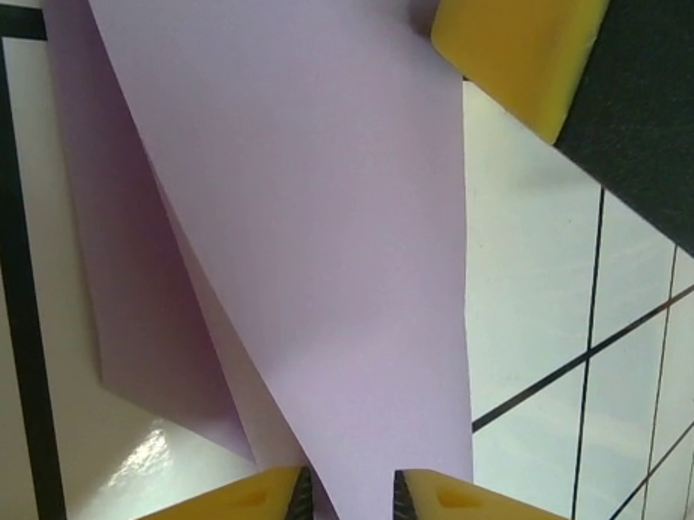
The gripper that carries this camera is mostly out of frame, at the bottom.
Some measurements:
The paper near x=295, y=108 is positioned to the gripper's left.
Moving straight along its axis, the tool tip reaches the level of the paper near x=295, y=108 after 4.3 cm.
The vertical component of the paper near x=295, y=108's offset from the gripper axis, in the wrist image, is 5.2 cm up.
